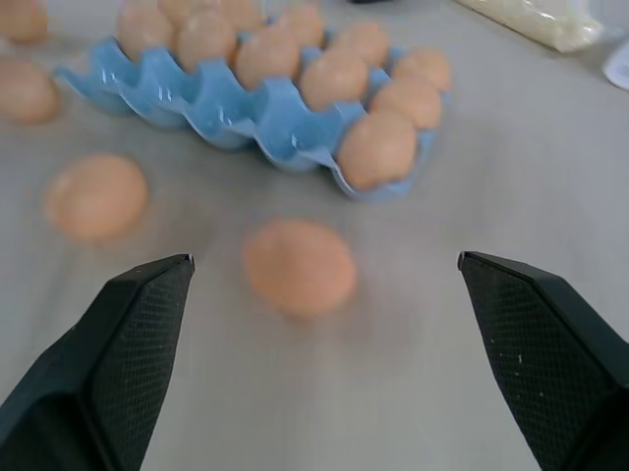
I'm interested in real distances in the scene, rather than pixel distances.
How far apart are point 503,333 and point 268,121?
8.02 inches

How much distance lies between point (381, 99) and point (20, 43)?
1.042ft

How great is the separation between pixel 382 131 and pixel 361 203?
4.3 centimetres

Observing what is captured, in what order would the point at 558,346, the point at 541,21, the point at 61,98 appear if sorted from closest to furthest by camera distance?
the point at 558,346
the point at 61,98
the point at 541,21

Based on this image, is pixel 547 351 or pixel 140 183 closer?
pixel 547 351

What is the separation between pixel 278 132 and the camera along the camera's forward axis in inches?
9.85

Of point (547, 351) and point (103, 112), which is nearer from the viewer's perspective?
point (547, 351)

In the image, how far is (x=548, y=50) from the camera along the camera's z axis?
1.256 ft

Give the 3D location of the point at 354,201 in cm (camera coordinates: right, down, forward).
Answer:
(2.8, -2.0, 23.4)

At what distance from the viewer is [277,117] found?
254 millimetres

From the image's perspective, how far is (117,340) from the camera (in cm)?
6.2

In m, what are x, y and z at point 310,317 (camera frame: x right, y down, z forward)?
(0.001, 0.038, 0.178)

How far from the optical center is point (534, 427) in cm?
7.0

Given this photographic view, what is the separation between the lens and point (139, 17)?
11.49 inches

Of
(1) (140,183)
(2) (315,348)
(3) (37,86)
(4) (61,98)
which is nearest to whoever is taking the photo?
(2) (315,348)

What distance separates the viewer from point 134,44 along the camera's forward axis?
287 mm

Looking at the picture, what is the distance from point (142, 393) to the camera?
70 mm

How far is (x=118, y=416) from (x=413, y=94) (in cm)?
24.1

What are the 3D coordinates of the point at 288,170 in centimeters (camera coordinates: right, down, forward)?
(-1.3, -4.1, 24.8)

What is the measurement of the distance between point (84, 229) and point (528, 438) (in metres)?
0.199

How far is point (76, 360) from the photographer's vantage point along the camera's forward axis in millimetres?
58

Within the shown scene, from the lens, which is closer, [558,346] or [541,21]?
[558,346]
